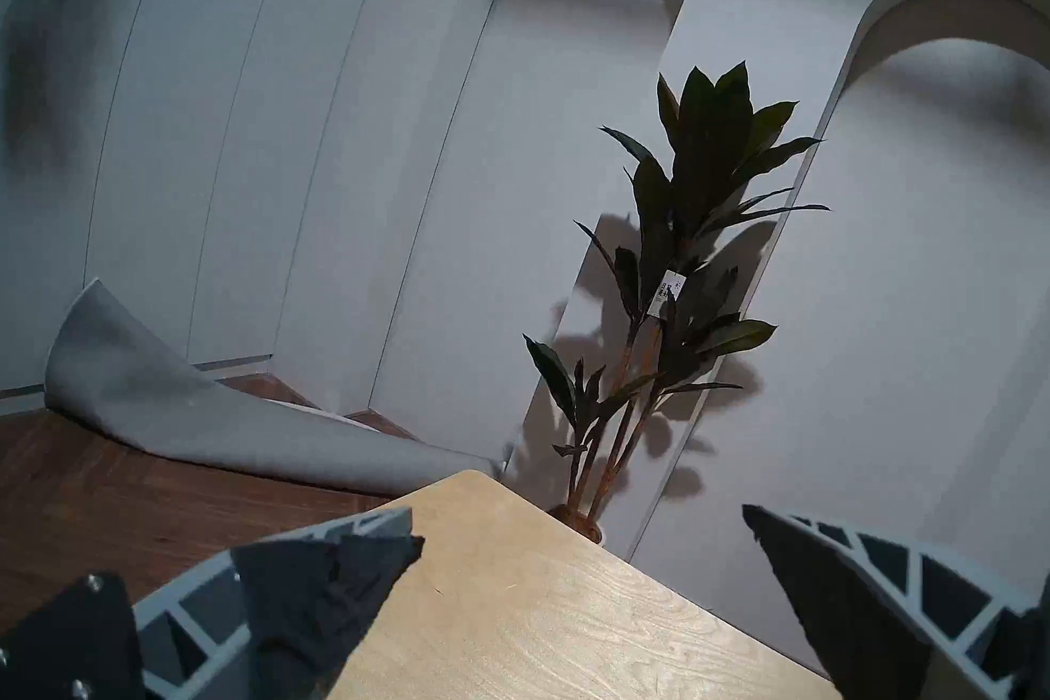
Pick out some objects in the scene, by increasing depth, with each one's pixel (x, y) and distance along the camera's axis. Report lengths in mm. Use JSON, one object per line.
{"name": "grey rolled carpet", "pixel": [106, 370], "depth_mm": 1350}
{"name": "green potted plant", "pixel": [674, 300], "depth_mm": 1364}

